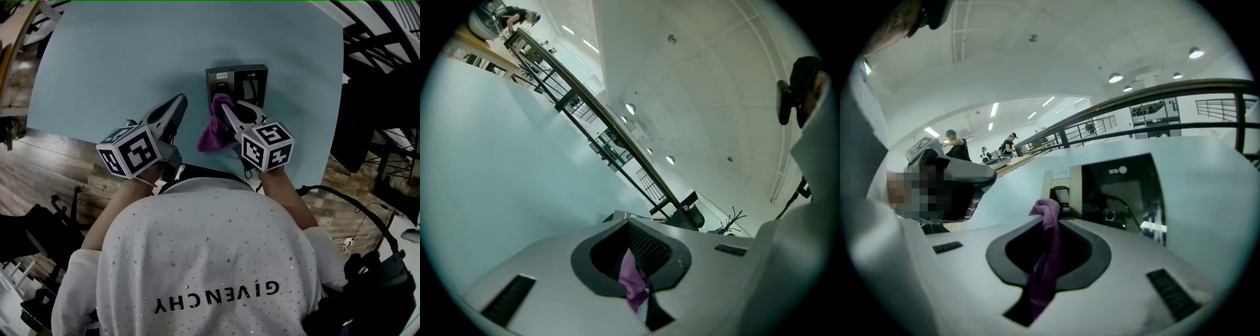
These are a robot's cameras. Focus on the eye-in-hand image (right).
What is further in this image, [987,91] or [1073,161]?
[987,91]

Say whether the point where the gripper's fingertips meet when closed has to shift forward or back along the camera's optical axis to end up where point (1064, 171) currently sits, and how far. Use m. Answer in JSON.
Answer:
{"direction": "forward", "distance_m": 0.038}

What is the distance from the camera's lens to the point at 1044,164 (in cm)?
62.8

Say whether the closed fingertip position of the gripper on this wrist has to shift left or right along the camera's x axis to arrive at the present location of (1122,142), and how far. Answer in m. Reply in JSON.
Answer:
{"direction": "right", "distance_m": 0.435}

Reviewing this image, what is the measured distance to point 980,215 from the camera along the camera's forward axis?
0.29 m

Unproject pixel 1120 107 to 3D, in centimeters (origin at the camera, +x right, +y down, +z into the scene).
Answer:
(45.5, -38.1, 50.9)

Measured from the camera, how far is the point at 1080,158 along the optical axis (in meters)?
0.50

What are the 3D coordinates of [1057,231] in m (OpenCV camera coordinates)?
(0.007, 0.065, 0.087)

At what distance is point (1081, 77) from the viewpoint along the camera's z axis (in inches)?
121.25

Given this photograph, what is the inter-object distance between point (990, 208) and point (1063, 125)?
2.935 ft

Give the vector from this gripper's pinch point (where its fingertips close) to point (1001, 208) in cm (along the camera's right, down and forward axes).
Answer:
(-16.2, 9.3, 19.7)

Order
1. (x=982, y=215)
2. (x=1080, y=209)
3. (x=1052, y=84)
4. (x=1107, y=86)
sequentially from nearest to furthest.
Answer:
1. (x=1080, y=209)
2. (x=982, y=215)
3. (x=1052, y=84)
4. (x=1107, y=86)

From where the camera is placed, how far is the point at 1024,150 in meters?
2.25

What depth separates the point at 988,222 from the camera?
24.4cm

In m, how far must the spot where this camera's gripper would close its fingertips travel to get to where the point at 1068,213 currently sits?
0.04

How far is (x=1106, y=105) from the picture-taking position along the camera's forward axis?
55.8 cm

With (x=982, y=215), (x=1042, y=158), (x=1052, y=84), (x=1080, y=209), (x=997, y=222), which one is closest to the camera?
(x=1080, y=209)

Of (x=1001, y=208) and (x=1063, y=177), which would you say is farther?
(x=1001, y=208)

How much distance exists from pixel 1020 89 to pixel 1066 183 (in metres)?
2.88

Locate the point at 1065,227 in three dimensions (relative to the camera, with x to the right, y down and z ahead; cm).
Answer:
(1.4, 5.6, 8.1)

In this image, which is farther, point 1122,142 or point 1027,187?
point 1122,142

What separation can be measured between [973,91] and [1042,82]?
1885 mm

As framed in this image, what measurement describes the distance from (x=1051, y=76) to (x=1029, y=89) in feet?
3.16

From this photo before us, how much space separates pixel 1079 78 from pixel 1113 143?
4.20 m

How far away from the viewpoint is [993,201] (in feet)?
1.21

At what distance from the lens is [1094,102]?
4472 mm

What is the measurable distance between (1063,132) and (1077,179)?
3.066 feet
